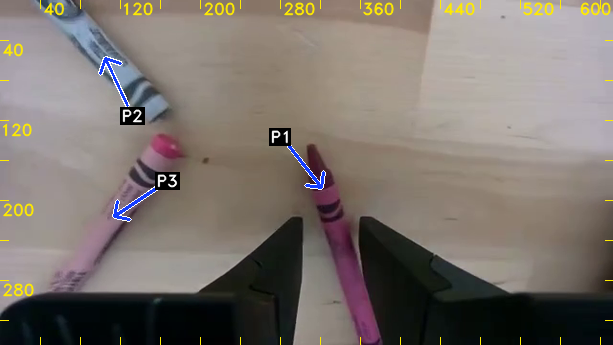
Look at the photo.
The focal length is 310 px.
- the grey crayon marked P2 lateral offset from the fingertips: left by 6.5 centimeters
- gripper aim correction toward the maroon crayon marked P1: left by 0.5 centimeters, up by 1.6 centimeters
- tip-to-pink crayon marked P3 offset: left by 7.2 centimeters, up by 0.8 centimeters, back by 0.7 centimeters
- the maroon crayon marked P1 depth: 10.1 centimeters
